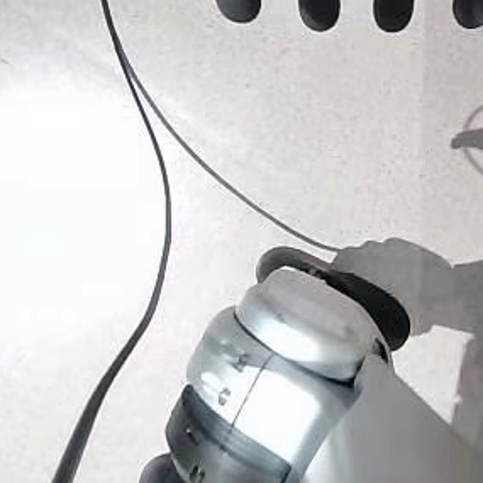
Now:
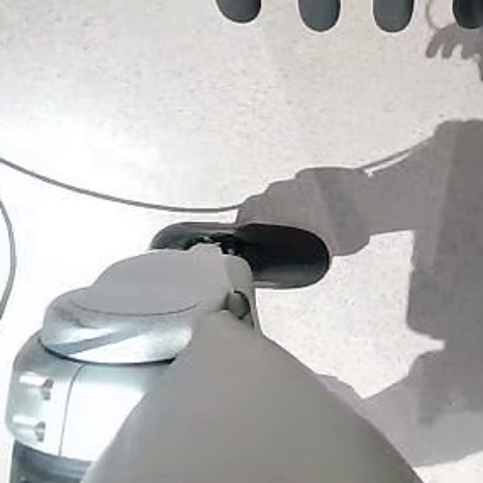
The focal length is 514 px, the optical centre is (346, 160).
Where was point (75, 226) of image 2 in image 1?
[204, 214]
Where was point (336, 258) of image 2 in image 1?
[412, 335]
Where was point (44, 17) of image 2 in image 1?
[249, 34]
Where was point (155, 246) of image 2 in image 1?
[261, 258]
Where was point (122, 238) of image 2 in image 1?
[238, 240]
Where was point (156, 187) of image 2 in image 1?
[282, 206]
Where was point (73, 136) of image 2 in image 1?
[233, 138]
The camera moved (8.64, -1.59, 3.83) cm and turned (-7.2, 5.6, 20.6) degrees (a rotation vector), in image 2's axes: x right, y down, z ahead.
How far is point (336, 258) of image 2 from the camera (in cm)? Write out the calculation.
Same point in image 1: (412, 335)
Lens distortion: small
Corrected for the turn = (412, 335) rotated by (7.2, -5.6, -20.6) degrees = (405, 241)
Parallax in x = 405 - 336 = 69 px
Pixels from centre = 405 - 346 = 59 px
Depth = (focal length × move right - pixels from centre × move ahead) / parallax = (514 × 8.64 - 59 × 3.83) / 69 = (4440.96 - 225.97) / 69 = 4214.99 / 69 = 61.1 cm
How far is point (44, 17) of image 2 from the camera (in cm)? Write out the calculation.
Same point in image 1: (249, 34)
Lens distortion: too large to triangulate
Depth by eye ≈ 56.9 cm
